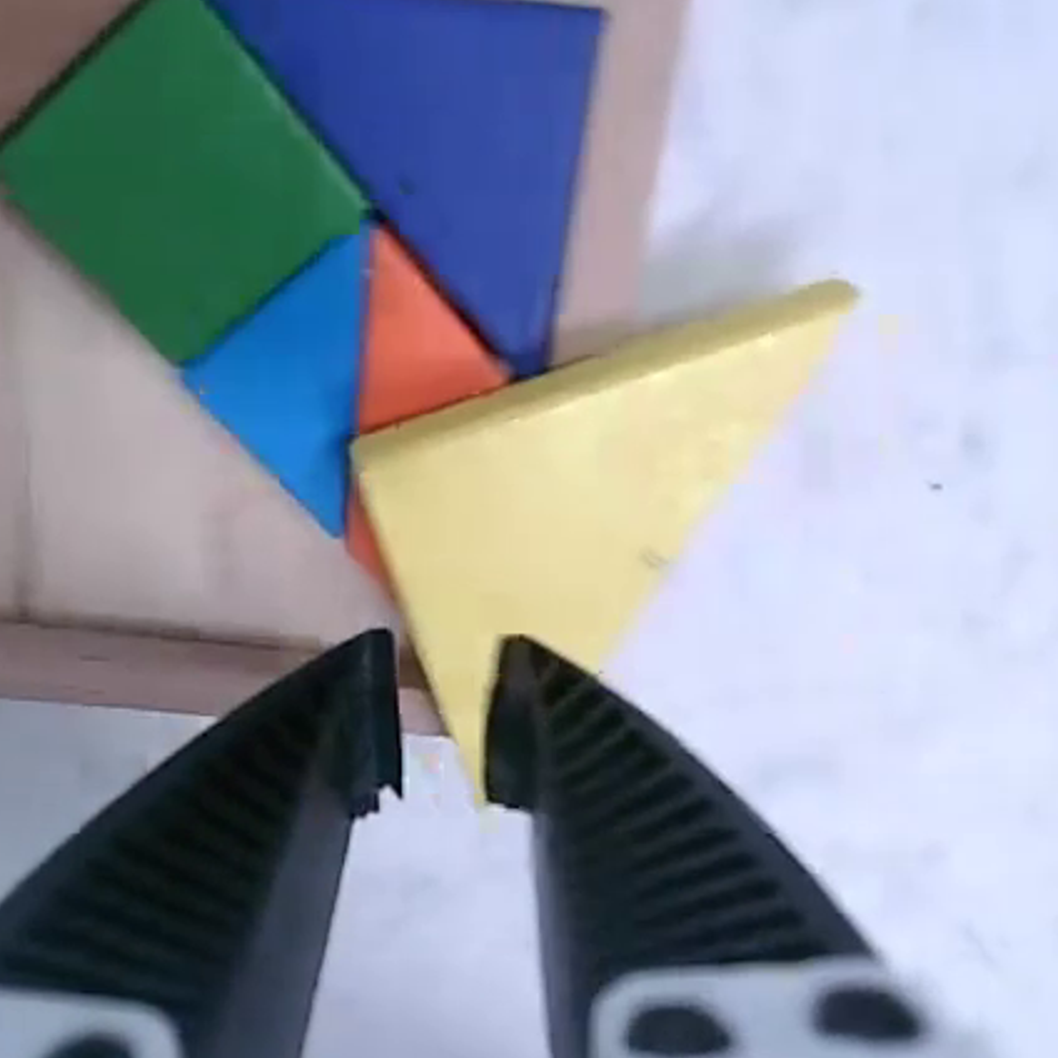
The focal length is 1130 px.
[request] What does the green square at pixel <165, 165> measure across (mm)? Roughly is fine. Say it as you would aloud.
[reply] thirty-six millimetres
